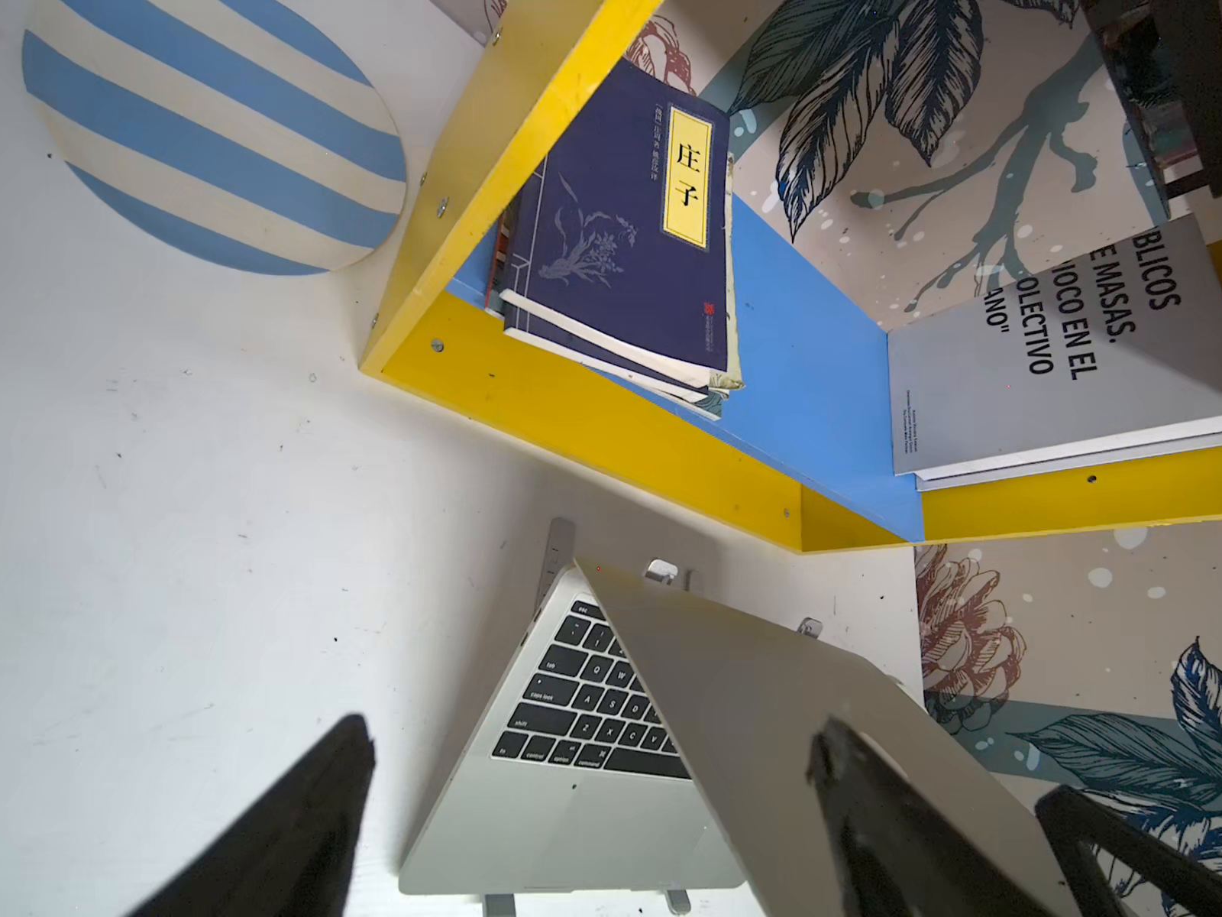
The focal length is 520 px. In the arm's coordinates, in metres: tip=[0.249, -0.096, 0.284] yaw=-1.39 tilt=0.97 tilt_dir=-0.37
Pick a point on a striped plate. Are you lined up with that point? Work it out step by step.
Striped plate: pixel (218, 119)
Going straight down, the gripper lands at: (316, 660)
Gap right in the image ~ -0.104 m
Gap up in the image ~ 0.312 m
Image right, in the arm's axes = (cos(yaw), sin(yaw)) = (cos(-1.39), sin(-1.39)) = (0.180, -0.984)
Image up, in the arm's axes = (-sin(yaw), cos(yaw)) = (0.984, 0.180)
Move = gap right * image right + gap up * image up = -0.104 * (0.180, -0.984) + 0.312 * (0.984, 0.180) = (0.288, 0.158) m
Goal = tip + move = (0.249, -0.096) + (0.288, 0.158) = (0.537, 0.062) m
Length of the move = sqrt(0.288**2 + 0.158**2) = 0.328 m
Lined up (within 0.02 m)? 0.328 >= 0.02, so no
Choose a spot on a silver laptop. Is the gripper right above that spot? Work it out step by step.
Silver laptop: pixel (630, 775)
Going straight down, the gripper lands at: (316, 660)
Gap right in the image ~ 0.187 m
Gap up in the image ~ -0.072 m
Image right, in the arm's axes = (cos(yaw), sin(yaw)) = (cos(-1.39), sin(-1.39)) = (0.180, -0.984)
Image up, in the arm's axes = (-sin(yaw), cos(yaw)) = (0.984, 0.180)
Move = gap right * image right + gap up * image up = 0.187 * (0.180, -0.984) + (-0.072) * (0.984, 0.180) = (-0.037, -0.197) m
Goal = tip + move = (0.249, -0.096) + (-0.037, -0.197) = (0.212, -0.293) m
Length of the move = sqrt((-0.037)**2 + (-0.197)**2) = 0.200 m
Lined up (within 0.02 m)? 0.200 >= 0.02, so no
